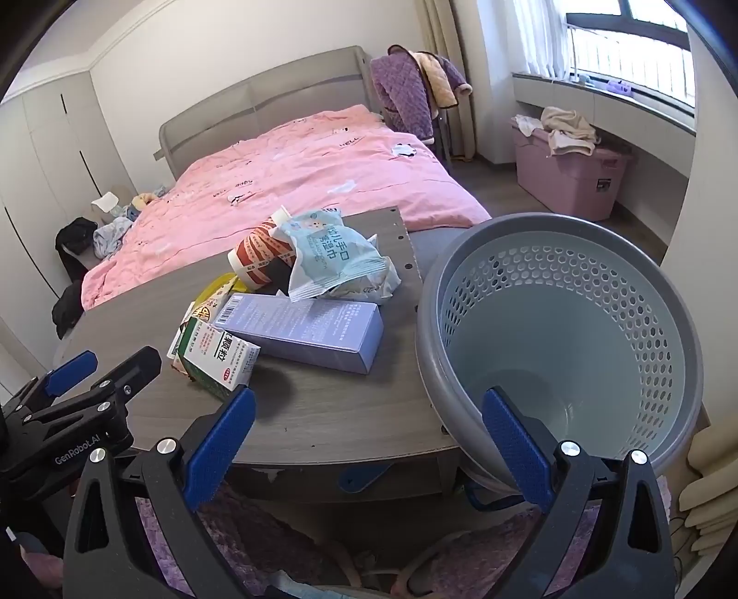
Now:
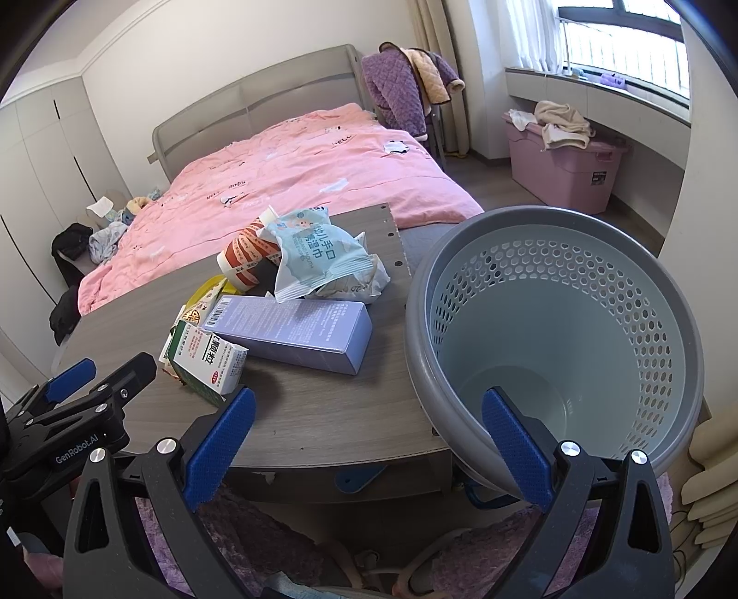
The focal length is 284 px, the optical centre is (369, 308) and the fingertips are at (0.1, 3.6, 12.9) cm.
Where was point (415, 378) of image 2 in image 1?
[427, 377]
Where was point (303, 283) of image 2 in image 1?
[317, 283]
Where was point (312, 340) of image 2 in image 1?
[326, 339]
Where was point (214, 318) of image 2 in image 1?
[225, 315]
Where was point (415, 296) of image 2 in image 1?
[427, 299]
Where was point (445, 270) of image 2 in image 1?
[455, 274]
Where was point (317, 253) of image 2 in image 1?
[331, 253]
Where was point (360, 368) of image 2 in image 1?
[372, 368]
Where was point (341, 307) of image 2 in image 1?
[354, 308]
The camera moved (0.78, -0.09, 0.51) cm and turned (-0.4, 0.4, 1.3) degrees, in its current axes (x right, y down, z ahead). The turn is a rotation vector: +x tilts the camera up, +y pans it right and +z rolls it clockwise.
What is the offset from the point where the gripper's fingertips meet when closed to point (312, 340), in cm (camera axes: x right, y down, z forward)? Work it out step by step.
Same point in image 1: (326, 339)
Lens distortion: small
With the camera's turn undone = (326, 339) rotated by (0.4, -0.4, -1.3) degrees = (325, 338)
Disparity in x = 325 - 312 = 13 px
Pixels from centre = 325 - 369 = -44 px
Depth = (focal length × move right - pixels from centre × move ahead) / disparity = (284 × 0.78 - (-44) × 0.51) / 13 = (221.52 - (-22.44)) / 13 = 243.96 / 13 = 18.8 cm
Right of the camera = (x - centre x) × depth / focal length = (312 - 369) × 18.8 / 284 = -3.8 cm
Down from the camera = (y - centre y) × depth / focal length = (340 - 308) × 18.8 / 284 = 2.1 cm
From the fingertips = (right, down, depth) - fingertips = (-3.8, 2.1, 18.8) - (0.1, 3.6, 12.9) = (-3.9, -1.5, 5.9) cm
Between the fingers? no
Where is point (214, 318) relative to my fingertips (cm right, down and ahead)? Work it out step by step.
Same point in image 1: (225, 315)
Lens distortion: too large to triangulate
Depth by eye ≈ 23.2 cm
Right of the camera ≈ -14.2 cm
Down from the camera ≈ 0.8 cm
From the fingertips = (right, down, depth) - fingertips = (-14.2, 0.8, 23.2) - (0.1, 3.6, 12.9) = (-14.3, -2.8, 10.3) cm
Between the fingers? no
